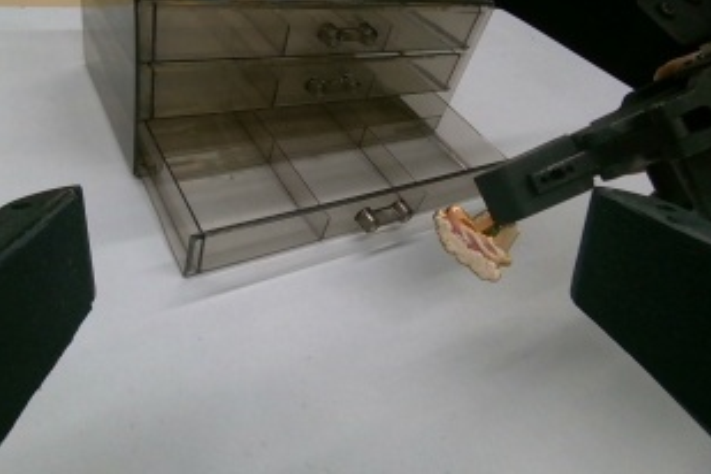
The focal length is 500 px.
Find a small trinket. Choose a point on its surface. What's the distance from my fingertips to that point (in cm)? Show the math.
Where the fingertips would meet: pixel (343, 207), depth ≈ 11.2 cm
Small trinket: pixel (477, 240), depth ≈ 21.0 cm
Ahead = object depth − fingertip depth = 21.0 − 11.2 = 9.8 cm
Right of the fingertips ≈ 6.5 cm
Down from the fingertips ≈ 1.6 cm
Total distance = √(ahead² + right² + down²) = √(9.8² + 6.5² + 1.6²) = 11.9 cm
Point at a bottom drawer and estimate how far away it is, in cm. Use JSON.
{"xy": [272, 180], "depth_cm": 30.2}
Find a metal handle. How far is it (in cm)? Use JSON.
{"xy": [394, 215], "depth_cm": 28.2}
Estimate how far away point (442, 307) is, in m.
0.260
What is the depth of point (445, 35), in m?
0.325
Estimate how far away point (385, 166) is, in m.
0.338
